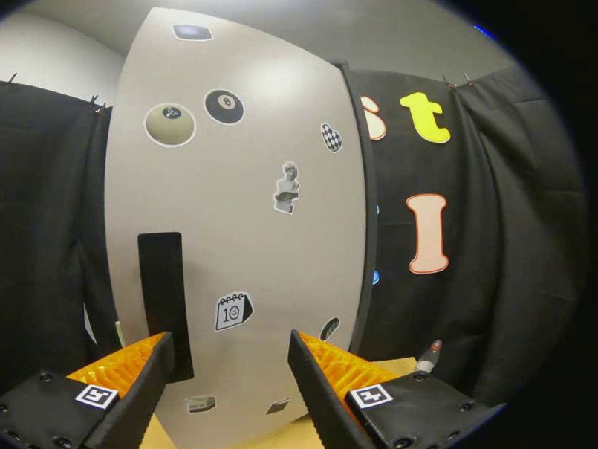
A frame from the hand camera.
depth to the point at column 427, row 338: 31.4 inches
nearer the camera, the point at column 105, row 352 or the point at column 82, row 366: the point at column 82, row 366
distance from camera to the point at column 438, row 206: 31.9 inches
camera range to the point at column 409, row 288: 32.0 inches
camera range to the point at column 434, row 287: 31.7 inches
the point at column 104, row 266 camera depth: 28.5 inches
